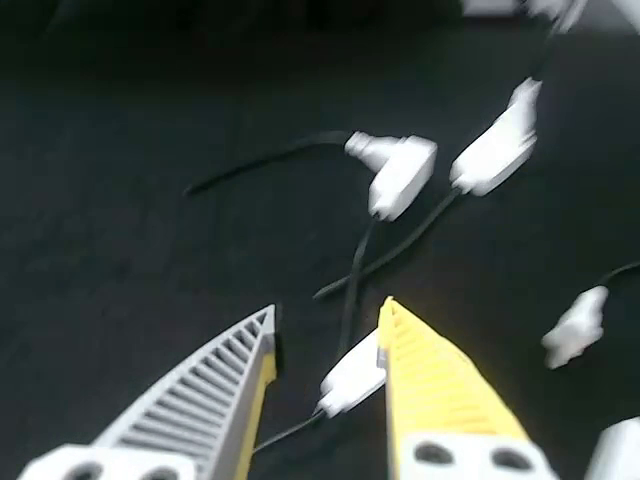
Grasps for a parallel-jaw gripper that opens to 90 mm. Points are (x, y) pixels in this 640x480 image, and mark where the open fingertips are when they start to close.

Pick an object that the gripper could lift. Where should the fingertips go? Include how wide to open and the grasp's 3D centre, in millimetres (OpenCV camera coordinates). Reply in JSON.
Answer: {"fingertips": [[549, 303], [611, 351]], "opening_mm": 37, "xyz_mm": [144, 49, 242]}

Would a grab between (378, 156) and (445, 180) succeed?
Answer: Yes

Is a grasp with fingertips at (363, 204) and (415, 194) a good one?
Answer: No

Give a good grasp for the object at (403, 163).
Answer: [[367, 174], [431, 203]]

